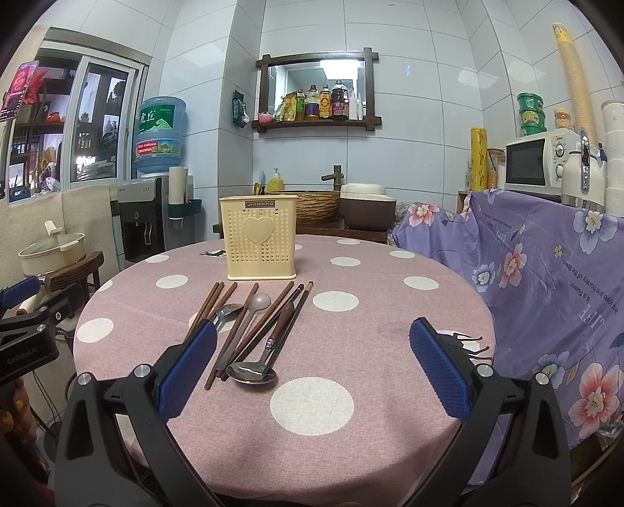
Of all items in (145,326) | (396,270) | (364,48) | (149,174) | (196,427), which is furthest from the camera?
(364,48)

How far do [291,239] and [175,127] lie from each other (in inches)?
38.45

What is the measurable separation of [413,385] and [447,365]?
0.158 metres

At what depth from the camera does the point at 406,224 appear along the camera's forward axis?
3.024 ft

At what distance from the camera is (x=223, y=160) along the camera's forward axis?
1.103m

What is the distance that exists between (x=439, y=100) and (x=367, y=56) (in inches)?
20.24

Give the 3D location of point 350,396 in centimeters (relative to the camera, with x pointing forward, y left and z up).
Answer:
(18.5, -3.4, -12.9)

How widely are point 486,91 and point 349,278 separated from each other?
1.515 metres

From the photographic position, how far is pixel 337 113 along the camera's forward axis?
3.762ft

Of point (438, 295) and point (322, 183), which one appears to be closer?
point (438, 295)

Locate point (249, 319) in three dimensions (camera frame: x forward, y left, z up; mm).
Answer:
(306, 85, -90)

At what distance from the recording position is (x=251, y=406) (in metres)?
0.170

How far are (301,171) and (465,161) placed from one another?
1022 mm

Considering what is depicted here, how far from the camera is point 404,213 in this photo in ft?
3.362

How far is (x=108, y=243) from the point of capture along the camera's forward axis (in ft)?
2.904

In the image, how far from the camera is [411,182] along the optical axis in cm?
128.7

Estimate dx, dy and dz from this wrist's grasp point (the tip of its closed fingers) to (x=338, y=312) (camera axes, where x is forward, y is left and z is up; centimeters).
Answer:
(20.7, -3.6, -5.1)

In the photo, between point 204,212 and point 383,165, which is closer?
point 204,212

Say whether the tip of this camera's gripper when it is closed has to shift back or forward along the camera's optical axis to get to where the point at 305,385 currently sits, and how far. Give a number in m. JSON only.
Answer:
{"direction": "forward", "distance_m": 0.071}

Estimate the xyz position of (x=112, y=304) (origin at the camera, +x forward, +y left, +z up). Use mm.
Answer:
(304, 350, -91)

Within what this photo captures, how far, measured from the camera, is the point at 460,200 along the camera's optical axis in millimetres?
1217

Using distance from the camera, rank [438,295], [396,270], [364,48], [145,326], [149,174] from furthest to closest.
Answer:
[364,48] → [149,174] → [396,270] → [438,295] → [145,326]

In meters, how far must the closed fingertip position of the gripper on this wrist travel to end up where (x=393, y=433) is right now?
0.123

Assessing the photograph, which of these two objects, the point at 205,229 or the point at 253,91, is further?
the point at 253,91

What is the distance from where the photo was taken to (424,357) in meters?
0.090

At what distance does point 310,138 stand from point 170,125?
806mm

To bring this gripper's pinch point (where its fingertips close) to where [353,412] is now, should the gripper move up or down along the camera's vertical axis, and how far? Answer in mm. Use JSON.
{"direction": "down", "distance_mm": 99}
